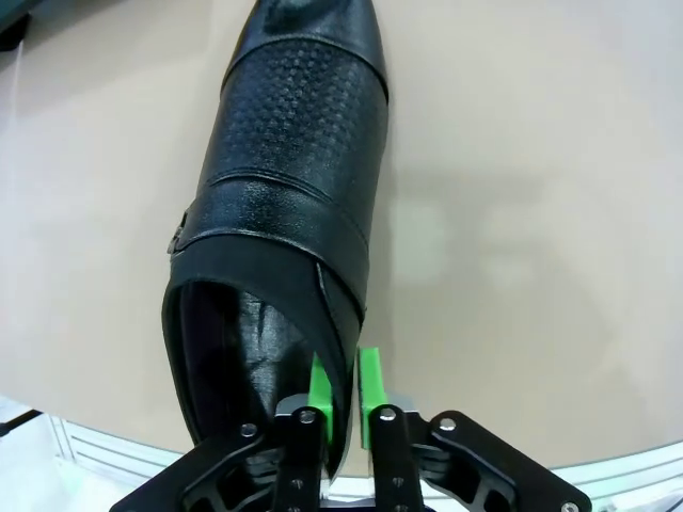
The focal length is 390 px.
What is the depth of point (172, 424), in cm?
24.5
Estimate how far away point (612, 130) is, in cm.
16.8
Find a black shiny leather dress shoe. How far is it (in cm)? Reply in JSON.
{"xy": [267, 290], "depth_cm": 10.5}
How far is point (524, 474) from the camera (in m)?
0.076
